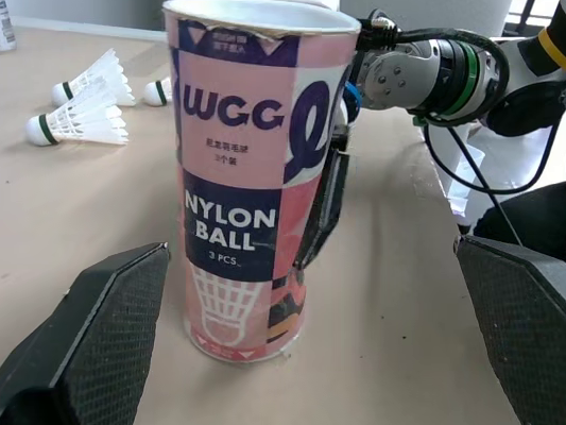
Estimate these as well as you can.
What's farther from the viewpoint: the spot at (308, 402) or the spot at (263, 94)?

the spot at (308, 402)

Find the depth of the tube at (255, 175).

141 millimeters

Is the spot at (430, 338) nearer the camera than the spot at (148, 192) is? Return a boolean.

true

